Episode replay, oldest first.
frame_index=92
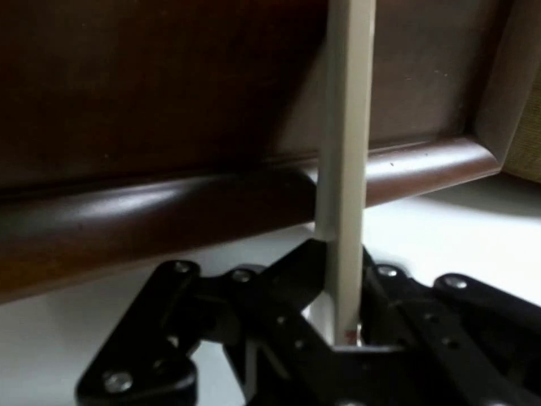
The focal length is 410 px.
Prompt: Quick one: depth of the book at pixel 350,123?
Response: 0.132 m

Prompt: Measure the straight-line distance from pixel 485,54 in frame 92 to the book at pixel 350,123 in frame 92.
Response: 0.267 m

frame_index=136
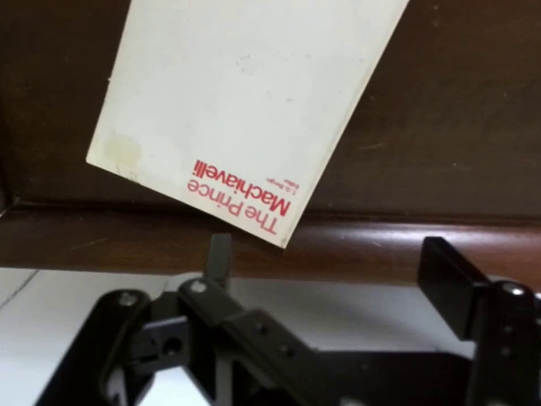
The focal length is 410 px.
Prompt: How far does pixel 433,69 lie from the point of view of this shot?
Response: 0.223 m

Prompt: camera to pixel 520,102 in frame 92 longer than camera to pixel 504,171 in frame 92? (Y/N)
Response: N

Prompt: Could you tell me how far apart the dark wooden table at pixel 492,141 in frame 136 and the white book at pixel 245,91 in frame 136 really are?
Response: 0.140 m

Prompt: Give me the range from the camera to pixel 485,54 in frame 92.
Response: 0.337 m

